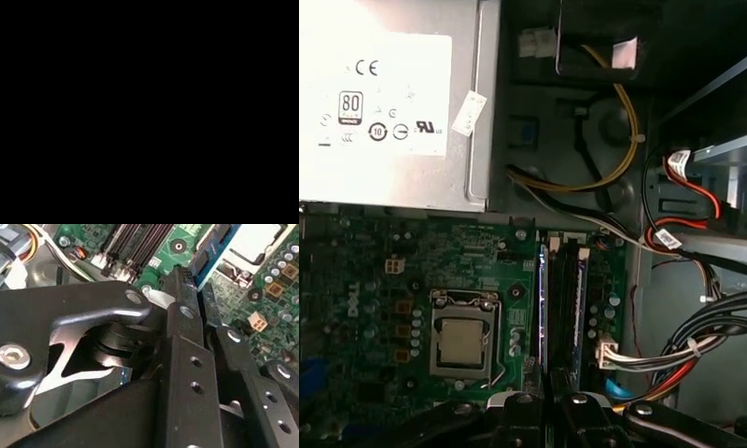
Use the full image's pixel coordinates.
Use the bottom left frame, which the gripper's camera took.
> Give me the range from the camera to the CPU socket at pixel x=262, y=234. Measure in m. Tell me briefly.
Roughly 0.250 m.
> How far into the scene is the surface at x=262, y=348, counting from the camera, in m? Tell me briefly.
Maybe 0.311 m.
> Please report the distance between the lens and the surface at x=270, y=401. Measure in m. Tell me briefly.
That's 0.096 m.
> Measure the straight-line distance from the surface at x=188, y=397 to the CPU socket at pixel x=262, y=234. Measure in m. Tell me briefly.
I get 0.203 m.
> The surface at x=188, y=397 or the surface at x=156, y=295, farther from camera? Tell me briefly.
The surface at x=156, y=295 lies farther out.
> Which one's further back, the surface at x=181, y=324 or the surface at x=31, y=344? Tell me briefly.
I think the surface at x=181, y=324.
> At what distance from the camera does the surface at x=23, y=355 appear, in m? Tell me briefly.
Depth: 0.077 m.
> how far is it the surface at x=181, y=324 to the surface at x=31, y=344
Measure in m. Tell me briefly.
It's about 0.054 m.
